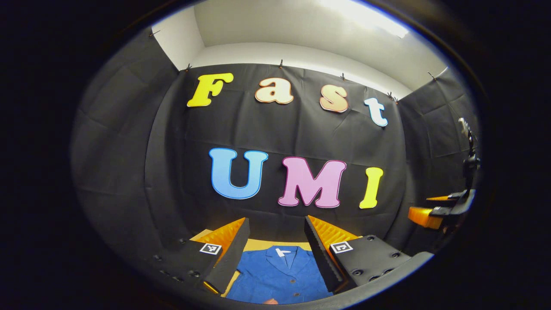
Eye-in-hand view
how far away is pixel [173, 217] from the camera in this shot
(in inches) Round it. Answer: It's roughly 26 inches from the lens.
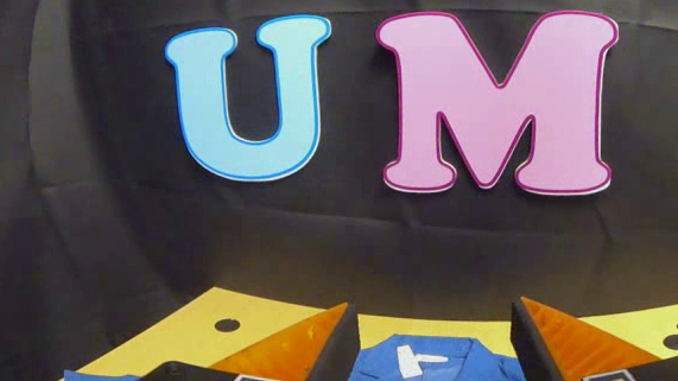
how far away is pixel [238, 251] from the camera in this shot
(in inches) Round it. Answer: It's roughly 29 inches from the lens.
